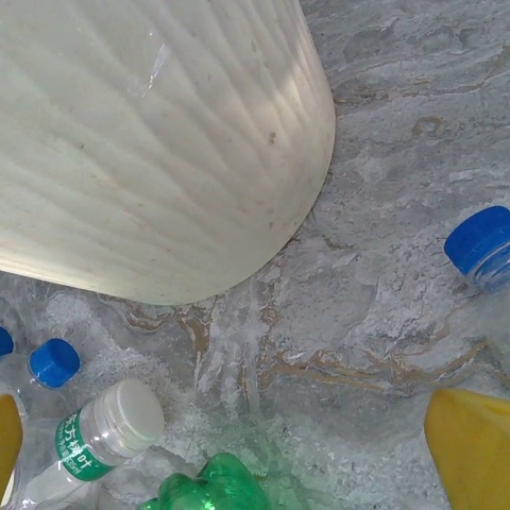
In the camera picture, the jaws need to travel toward the green bottle located at [225, 486] by going down.
The move that takes the tool tip to the white cap located at [129, 414], in its own frame, is 1.9 inches to the left, 3.9 inches down and 3.7 inches forward.
The left-right offset of the blue-capped bottle located at [502, 255] with respect to the end effector is 4.2 inches to the right.
